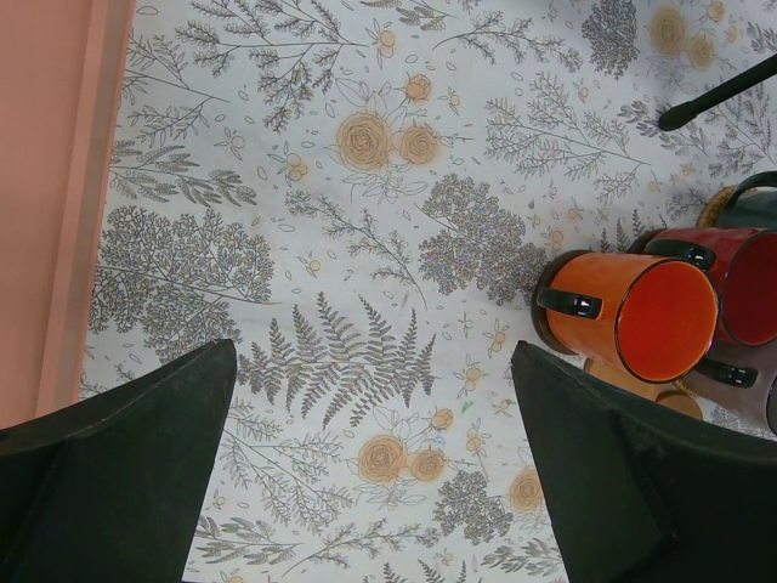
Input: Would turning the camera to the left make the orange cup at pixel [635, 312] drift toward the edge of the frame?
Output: yes
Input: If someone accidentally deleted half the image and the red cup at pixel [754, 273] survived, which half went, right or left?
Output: left
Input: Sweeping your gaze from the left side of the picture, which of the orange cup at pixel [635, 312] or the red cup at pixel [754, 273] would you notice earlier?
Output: the orange cup
